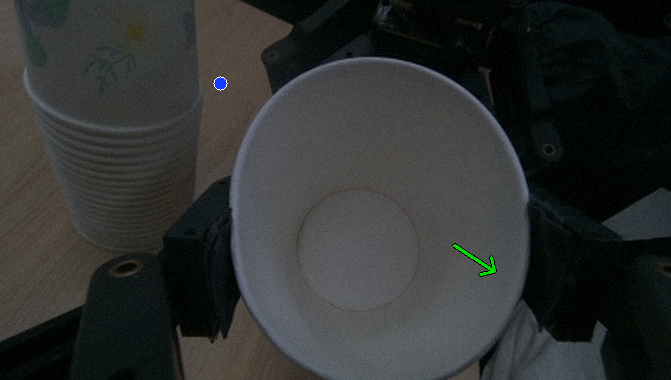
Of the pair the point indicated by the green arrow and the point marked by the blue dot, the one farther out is the point marked by the blue dot.
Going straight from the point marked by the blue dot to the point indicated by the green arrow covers 33.3 cm.
